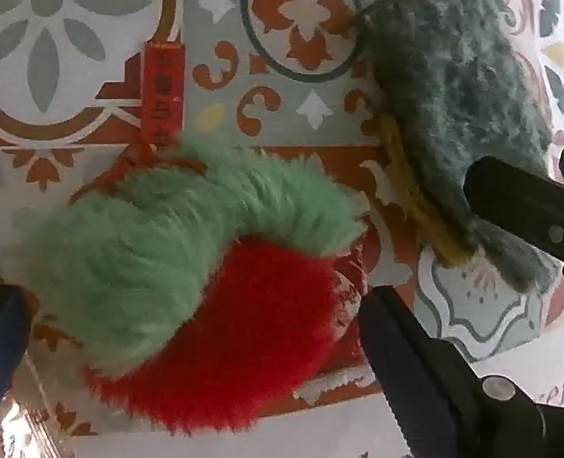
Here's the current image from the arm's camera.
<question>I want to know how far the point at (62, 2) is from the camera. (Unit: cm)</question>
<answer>I'd estimate 13.2 centimetres.</answer>
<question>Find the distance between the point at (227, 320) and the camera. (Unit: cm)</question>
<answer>It's 10.1 centimetres away.</answer>
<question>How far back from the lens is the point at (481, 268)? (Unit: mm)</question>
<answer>Approximately 209 millimetres.</answer>
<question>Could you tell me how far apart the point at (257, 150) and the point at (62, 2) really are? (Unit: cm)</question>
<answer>Around 8.4 centimetres.</answer>
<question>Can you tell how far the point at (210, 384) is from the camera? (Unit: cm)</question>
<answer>Approximately 10.6 centimetres.</answer>
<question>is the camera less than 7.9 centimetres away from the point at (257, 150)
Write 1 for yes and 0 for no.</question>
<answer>0</answer>
